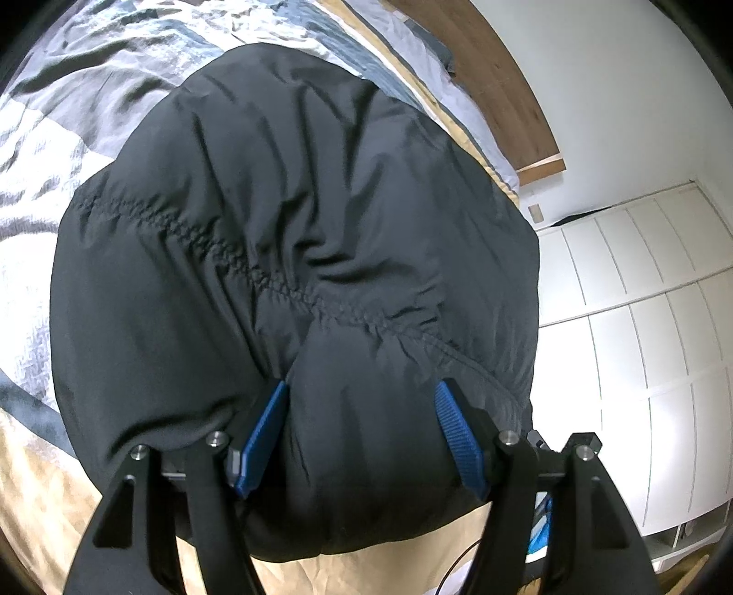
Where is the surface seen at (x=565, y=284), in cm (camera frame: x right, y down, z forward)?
(132.1, -16.4, 149.3)

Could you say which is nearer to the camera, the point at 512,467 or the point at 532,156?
the point at 512,467

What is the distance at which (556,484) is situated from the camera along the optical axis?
5.8 cm

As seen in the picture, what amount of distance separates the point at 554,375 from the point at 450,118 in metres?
1.435

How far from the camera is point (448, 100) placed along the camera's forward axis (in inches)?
37.13

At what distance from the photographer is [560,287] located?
1512 mm

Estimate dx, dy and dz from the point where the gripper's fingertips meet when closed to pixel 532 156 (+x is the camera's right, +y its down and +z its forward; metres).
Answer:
(1.014, -0.955, 1.156)

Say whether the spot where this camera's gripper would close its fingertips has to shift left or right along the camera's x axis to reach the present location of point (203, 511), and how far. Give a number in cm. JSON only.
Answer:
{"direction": "left", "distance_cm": 3.7}

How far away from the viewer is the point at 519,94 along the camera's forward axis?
3.303 feet

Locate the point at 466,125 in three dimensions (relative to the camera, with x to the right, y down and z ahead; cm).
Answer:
(46.4, -82.6, 100.9)

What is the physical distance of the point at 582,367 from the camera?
1.206m

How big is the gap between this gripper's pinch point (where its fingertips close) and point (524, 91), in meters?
1.710

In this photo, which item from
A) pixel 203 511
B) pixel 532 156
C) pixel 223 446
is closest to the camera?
pixel 203 511

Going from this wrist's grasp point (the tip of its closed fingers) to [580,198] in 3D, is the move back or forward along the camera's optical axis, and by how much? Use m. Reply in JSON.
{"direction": "forward", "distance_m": 1.312}

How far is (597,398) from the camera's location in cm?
105.4

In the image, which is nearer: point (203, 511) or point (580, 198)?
point (203, 511)

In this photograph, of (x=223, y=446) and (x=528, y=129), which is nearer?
(x=223, y=446)

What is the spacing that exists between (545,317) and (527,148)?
104.8 centimetres

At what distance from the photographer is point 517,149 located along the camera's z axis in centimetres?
128.3

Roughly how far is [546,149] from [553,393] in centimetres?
142.8

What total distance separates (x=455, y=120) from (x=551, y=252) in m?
1.245

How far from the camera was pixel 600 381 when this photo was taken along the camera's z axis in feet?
3.563

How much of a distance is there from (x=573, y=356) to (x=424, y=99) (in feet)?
4.972

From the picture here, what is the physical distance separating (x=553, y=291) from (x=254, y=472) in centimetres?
196.1

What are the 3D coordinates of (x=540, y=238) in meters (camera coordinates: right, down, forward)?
(1.346, -0.541, 1.785)

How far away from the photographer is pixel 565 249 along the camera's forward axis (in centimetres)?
158.5

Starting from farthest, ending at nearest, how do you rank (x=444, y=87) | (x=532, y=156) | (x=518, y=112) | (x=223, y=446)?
1. (x=532, y=156)
2. (x=518, y=112)
3. (x=444, y=87)
4. (x=223, y=446)
